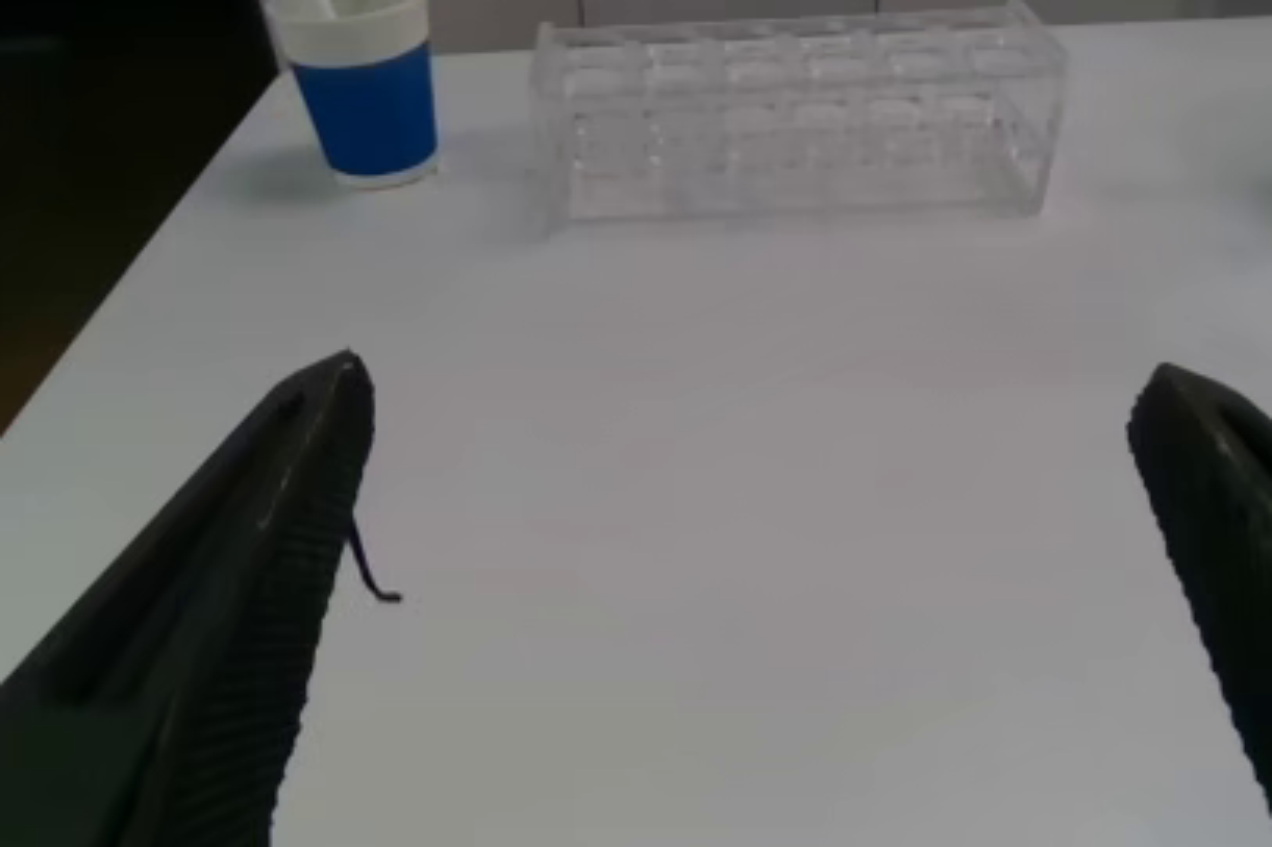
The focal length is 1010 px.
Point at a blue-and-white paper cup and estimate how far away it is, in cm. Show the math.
Pixel: (357, 54)
Endpoints: (296, 83), (431, 74)
Size in the image = sqrt((431 - 296)^2 + (83 - 74)^2) = 135 px
True size: about 6.5 cm
Distance from the camera = focal length * true size / size in the image = 1010 * 6.5 / 135 = 48.6 cm
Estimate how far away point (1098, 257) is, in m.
0.448
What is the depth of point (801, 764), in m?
0.272
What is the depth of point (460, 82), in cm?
64.0
